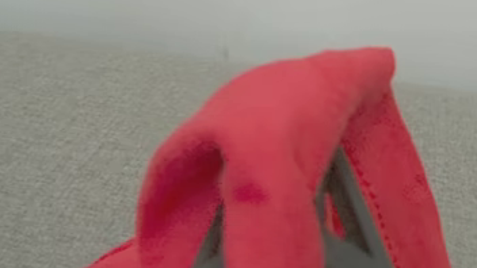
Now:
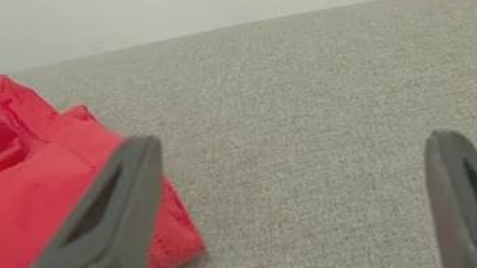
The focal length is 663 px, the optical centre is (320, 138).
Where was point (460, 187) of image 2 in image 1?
moved
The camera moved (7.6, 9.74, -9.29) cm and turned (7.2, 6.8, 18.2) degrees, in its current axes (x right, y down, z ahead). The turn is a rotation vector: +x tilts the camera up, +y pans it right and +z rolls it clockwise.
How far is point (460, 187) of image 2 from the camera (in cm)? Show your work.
In image 1: it moved, so can't triangulate
Depth by eye ~ 9.7 cm
